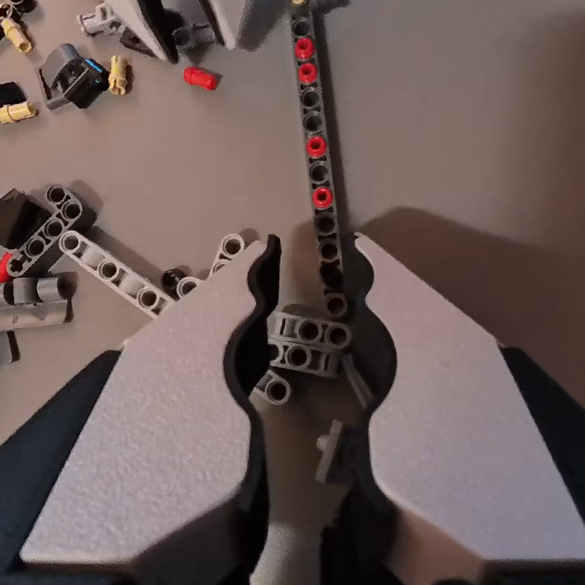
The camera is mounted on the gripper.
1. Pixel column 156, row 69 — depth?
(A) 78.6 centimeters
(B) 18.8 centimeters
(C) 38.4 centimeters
B
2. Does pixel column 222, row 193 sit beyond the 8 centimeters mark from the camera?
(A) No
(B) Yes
B
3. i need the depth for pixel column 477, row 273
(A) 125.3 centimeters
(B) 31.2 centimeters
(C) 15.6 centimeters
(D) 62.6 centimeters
C
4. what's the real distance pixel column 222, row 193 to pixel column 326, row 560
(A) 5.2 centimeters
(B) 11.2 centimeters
B
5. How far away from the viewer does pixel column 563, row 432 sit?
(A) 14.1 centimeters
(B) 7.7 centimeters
B
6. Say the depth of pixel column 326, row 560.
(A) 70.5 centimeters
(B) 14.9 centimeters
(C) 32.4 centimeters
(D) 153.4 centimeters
B
